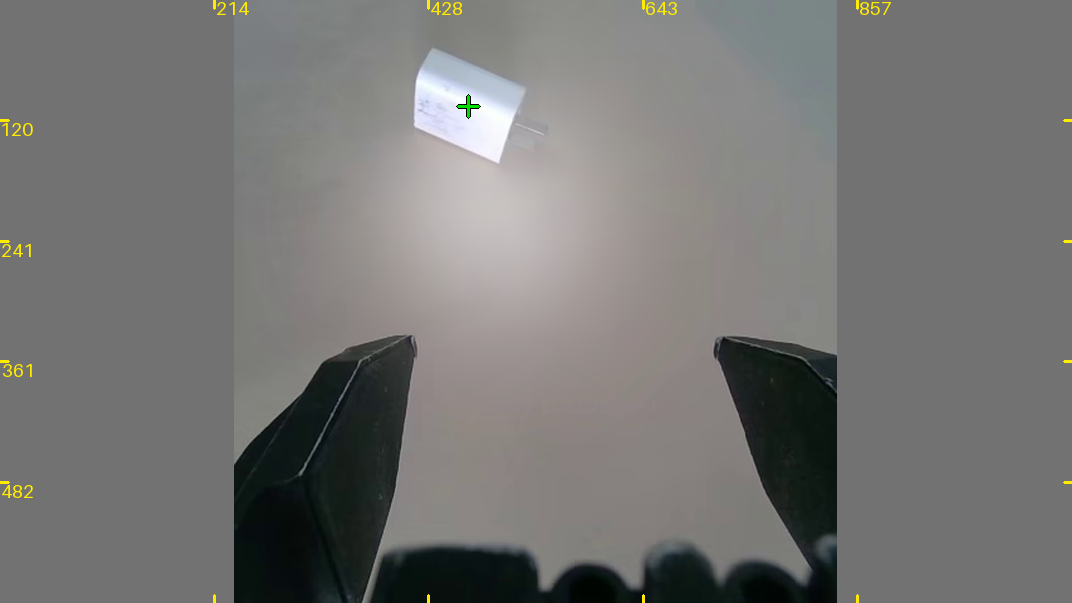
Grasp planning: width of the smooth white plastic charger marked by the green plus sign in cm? around 3.8 cm
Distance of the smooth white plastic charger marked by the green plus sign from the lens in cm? around 21.9 cm
